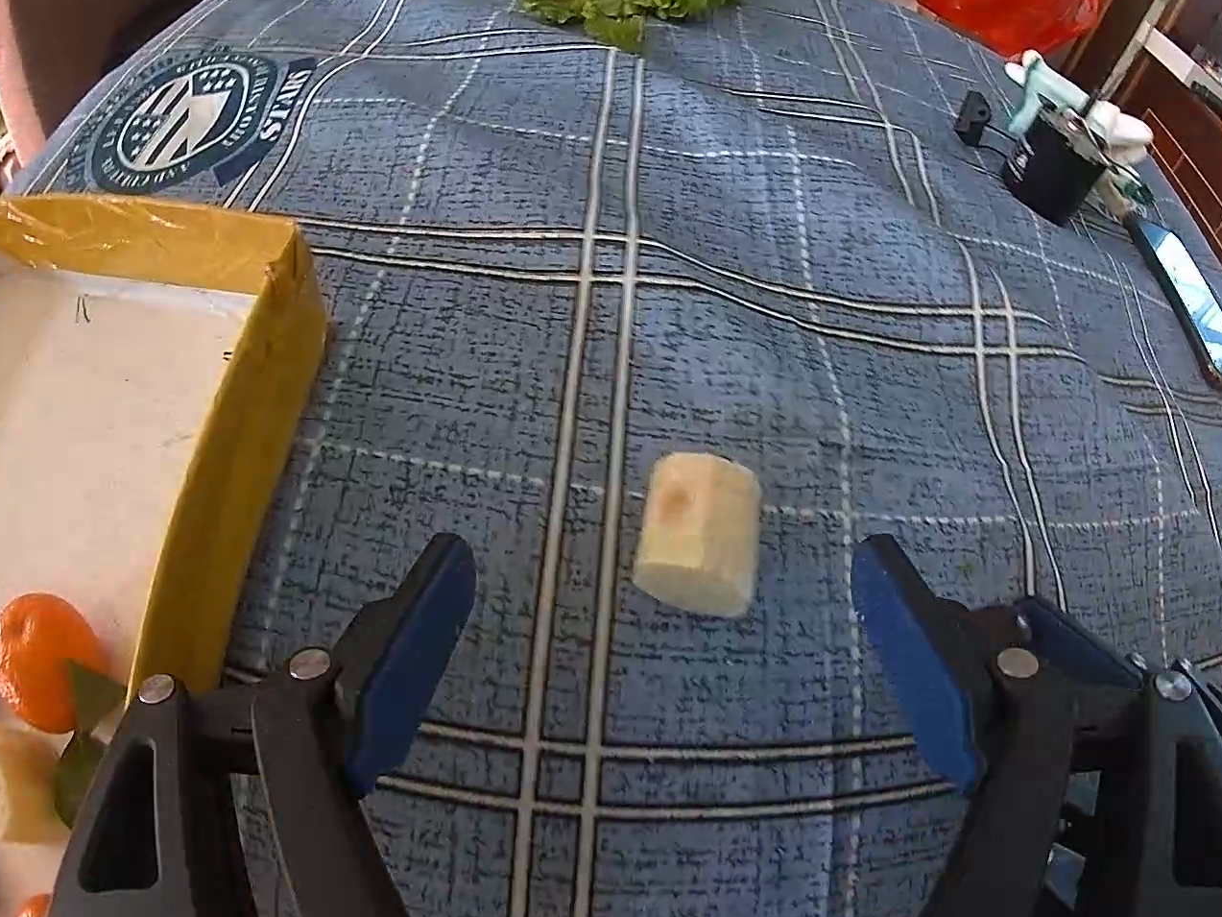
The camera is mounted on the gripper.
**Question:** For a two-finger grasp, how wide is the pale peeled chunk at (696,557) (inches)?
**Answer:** Roughly 1.1 in.

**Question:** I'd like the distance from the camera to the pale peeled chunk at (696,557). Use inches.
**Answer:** 4.9 in from the camera.

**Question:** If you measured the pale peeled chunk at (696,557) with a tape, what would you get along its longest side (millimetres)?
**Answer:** It measures roughly 38 mm.

